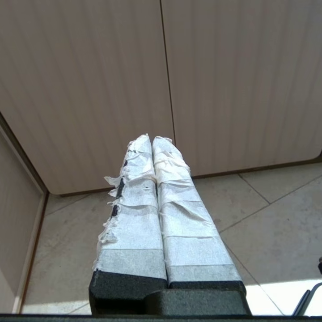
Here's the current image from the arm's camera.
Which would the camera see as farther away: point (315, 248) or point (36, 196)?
point (36, 196)

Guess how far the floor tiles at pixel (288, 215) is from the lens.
about 83.3cm

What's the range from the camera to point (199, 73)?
about 65.8cm

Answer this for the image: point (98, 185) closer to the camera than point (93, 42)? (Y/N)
N

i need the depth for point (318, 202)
about 85.2cm

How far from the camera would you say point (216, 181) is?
about 93.4cm

